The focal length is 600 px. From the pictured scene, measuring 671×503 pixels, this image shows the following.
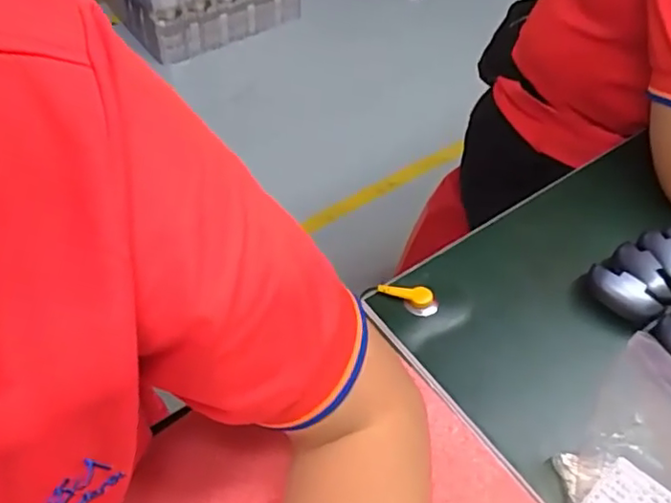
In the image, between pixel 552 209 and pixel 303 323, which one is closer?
pixel 303 323

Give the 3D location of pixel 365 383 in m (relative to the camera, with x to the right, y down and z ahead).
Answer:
(0.015, 0.068, 0.311)

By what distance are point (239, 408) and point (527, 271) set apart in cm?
29.4

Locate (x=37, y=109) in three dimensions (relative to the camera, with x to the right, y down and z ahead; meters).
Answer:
(-0.086, -0.041, 0.175)

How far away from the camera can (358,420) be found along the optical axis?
306 millimetres

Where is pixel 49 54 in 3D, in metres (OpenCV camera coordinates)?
(-0.085, -0.058, 0.179)

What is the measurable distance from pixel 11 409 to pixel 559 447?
32.0 cm

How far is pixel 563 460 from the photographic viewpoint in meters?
0.381

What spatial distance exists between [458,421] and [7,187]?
301 mm

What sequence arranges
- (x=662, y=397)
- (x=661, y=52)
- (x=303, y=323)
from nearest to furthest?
(x=303, y=323), (x=662, y=397), (x=661, y=52)

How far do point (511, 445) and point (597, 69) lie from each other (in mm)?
414

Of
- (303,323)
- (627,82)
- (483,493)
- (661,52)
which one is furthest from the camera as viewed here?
(627,82)

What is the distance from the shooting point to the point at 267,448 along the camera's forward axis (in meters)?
0.367

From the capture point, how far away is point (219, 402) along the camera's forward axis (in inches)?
10.23

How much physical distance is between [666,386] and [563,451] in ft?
0.324

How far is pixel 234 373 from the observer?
0.829 feet

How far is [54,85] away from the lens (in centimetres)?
17.8

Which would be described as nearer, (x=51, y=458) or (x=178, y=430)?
(x=51, y=458)

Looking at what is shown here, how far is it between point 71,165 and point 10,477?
0.382 ft

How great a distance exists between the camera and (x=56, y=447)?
0.223 m

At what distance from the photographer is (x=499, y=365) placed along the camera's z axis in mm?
430

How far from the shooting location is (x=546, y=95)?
0.669m

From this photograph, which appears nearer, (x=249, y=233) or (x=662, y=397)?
(x=249, y=233)
